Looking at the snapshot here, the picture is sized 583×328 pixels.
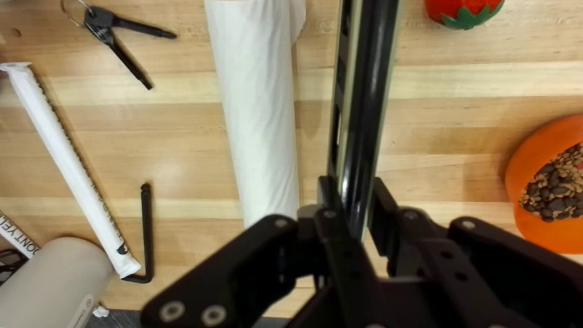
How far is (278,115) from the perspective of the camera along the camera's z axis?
22.8 centimetres

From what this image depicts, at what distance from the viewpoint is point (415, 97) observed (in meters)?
0.26

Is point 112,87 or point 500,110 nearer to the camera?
point 500,110

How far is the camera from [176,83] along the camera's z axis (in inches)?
10.85

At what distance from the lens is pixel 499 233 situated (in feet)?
0.38

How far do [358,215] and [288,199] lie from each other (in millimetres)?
123

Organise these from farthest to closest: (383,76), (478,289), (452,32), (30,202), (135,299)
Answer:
1. (135,299)
2. (30,202)
3. (452,32)
4. (383,76)
5. (478,289)

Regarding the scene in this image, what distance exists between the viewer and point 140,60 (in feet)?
0.88

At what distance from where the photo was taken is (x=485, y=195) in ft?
1.01

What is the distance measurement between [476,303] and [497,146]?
247 millimetres

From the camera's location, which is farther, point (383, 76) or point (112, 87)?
point (112, 87)

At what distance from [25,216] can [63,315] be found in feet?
0.42

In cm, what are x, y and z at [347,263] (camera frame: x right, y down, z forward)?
(1.5, 2.7, 9.1)

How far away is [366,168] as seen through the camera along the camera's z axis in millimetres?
139

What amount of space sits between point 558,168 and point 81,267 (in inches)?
18.46

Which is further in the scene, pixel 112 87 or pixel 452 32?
pixel 112 87

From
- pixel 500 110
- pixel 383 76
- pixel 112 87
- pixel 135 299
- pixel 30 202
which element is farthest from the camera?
pixel 135 299

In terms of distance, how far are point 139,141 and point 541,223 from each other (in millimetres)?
366

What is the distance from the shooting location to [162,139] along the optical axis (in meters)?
0.31

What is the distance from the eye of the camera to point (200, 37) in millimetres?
253

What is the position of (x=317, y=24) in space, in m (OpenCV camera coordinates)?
(0.018, -0.101, 0.241)

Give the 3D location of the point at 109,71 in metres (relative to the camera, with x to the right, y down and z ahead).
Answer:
(-0.150, -0.077, 0.275)

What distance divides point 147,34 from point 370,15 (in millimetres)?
206
